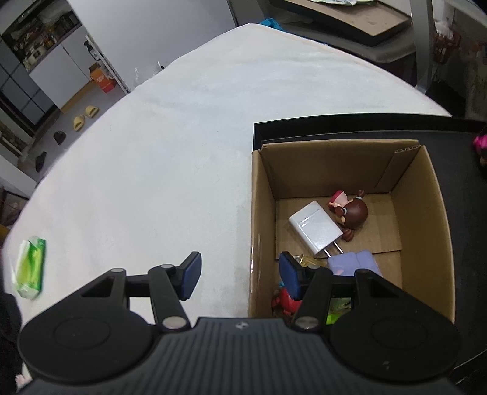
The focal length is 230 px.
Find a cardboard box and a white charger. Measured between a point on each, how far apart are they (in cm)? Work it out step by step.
Cardboard box: pixel (426, 194), depth ≈ 14.0 cm
White charger: pixel (315, 231), depth ≈ 20.3 cm
Gap across the image ≈ 9.0 cm
Depth gap = 20.3 - 14.0 = 6.3 cm
Distance = √(gap across the image² + depth gap²) = √(9.0² + 6.3²) = 11.0 cm
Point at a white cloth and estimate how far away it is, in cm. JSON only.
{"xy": [169, 137], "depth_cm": 36.2}
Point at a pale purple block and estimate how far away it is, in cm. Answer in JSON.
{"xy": [355, 262], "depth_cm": 16.4}
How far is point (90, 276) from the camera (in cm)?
28.2
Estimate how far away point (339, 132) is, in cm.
26.8
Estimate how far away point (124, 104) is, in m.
0.47
